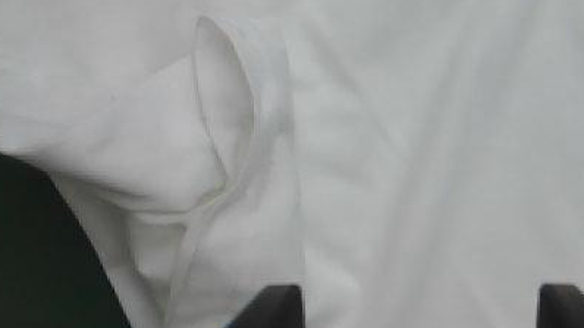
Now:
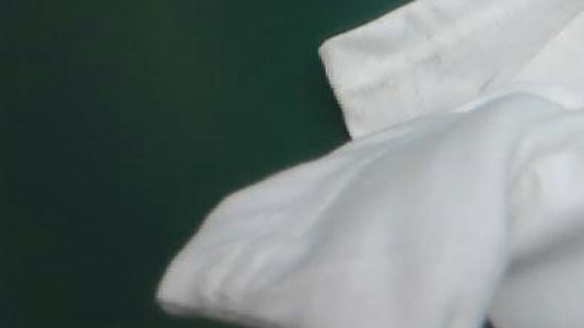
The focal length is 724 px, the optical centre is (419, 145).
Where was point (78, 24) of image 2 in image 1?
out of view
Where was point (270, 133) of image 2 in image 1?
out of view
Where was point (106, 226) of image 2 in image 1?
out of view
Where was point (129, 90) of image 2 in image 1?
out of view
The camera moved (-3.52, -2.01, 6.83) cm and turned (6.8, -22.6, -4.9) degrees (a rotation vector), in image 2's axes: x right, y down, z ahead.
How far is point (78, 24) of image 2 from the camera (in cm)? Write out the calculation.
In image 1: out of view, so can't triangulate
Depth ≈ 29.3 cm
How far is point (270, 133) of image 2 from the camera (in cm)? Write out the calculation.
In image 1: out of view, so can't triangulate
Depth ≈ 26.8 cm
